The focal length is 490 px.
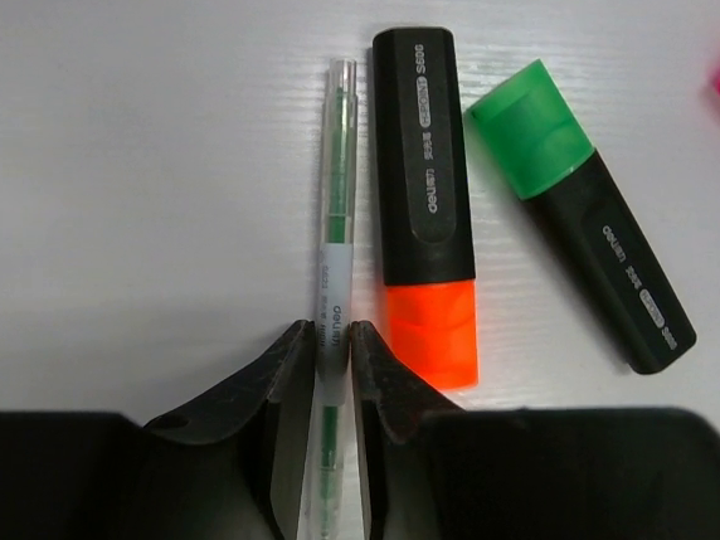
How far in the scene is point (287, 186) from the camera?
0.479ft

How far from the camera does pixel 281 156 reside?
145 mm

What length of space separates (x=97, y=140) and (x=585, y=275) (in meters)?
0.149

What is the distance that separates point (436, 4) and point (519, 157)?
53 millimetres

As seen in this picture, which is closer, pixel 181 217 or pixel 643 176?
pixel 181 217

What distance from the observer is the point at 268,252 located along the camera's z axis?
146 mm

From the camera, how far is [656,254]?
167 millimetres

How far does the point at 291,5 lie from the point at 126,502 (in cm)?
14.2

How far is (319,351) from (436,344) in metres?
0.035

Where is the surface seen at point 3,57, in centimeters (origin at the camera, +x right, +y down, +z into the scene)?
(-9.7, -5.8, 13.1)

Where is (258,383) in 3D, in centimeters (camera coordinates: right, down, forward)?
(-1.9, 2.2, 9.3)

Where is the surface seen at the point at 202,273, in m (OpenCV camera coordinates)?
(-0.047, 0.001, 0.144)

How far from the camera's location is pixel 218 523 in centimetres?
5.8

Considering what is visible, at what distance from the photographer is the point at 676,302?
157 millimetres

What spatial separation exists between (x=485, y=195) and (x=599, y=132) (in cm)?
4.4

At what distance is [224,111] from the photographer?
0.464 feet

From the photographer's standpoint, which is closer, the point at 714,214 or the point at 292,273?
the point at 292,273

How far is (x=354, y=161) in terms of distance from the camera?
14.6 centimetres

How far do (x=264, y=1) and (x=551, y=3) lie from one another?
0.089m

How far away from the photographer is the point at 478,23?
15.2 centimetres
